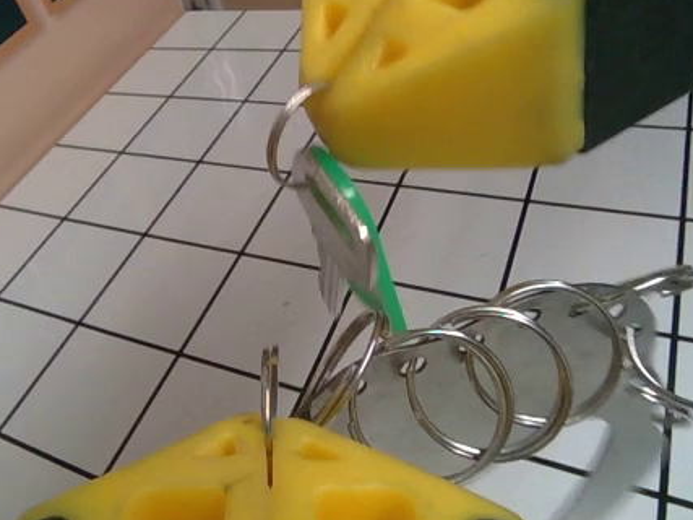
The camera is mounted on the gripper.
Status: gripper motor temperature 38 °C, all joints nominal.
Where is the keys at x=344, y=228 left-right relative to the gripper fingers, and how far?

Estimate: 0.013 meters to the right.

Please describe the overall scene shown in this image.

Two yellow gripper fingers are positioned above a white tiled surface with dark grid lines. A metal ring near the upper finger carries a silver key-like piece and a green piece, while several other metal rings are attached to flat grey pieces nearby. A pinkish-beige surface is visible in the upper left.

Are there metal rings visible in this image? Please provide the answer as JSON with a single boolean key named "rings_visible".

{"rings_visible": true}

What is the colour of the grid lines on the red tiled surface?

The tiles are white; the lines are black.

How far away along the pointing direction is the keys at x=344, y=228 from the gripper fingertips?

Something like 0.023 meters.

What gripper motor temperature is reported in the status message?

38 °C

